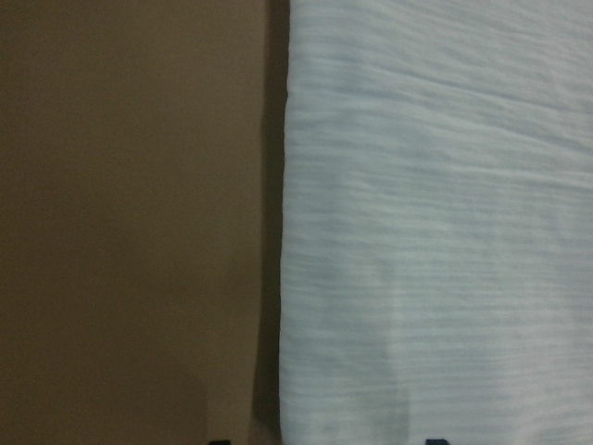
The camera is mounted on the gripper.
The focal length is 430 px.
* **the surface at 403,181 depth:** 16 centimetres
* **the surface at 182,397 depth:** 15 centimetres
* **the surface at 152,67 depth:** 14 centimetres
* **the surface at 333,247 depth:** 15 centimetres
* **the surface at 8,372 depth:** 13 centimetres
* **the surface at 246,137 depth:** 15 centimetres
